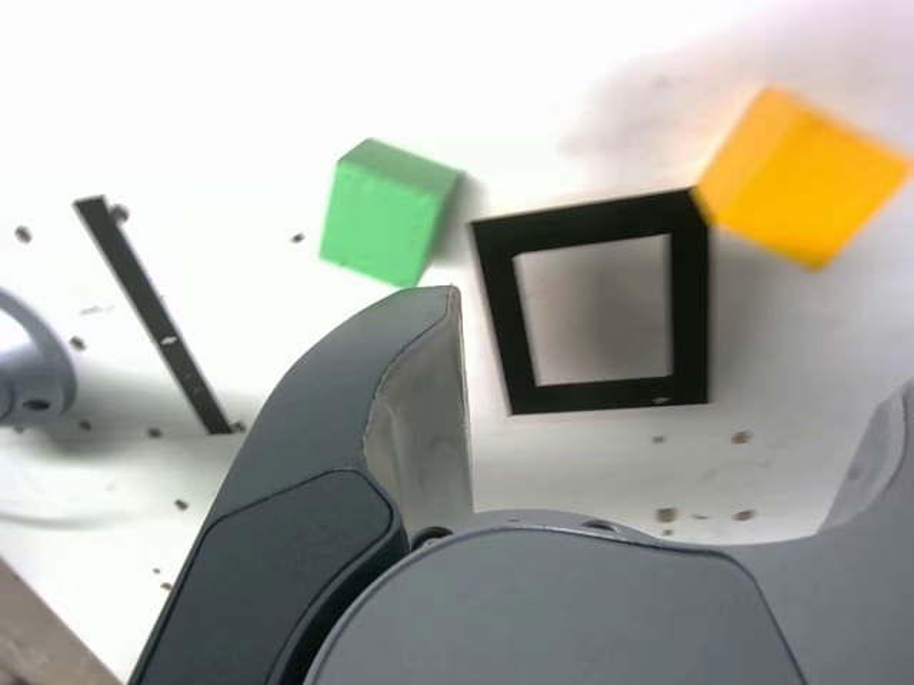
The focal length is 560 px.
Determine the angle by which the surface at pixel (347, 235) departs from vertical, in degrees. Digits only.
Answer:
88
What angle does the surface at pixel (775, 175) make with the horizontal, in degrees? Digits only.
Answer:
1
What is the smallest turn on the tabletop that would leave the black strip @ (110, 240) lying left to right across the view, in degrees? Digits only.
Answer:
76
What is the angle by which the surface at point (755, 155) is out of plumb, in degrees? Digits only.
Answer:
1
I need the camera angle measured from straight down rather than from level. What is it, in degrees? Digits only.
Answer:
34
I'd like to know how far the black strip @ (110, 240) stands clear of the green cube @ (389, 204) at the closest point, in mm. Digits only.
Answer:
128
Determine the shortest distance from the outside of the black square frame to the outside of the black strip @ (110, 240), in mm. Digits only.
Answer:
172
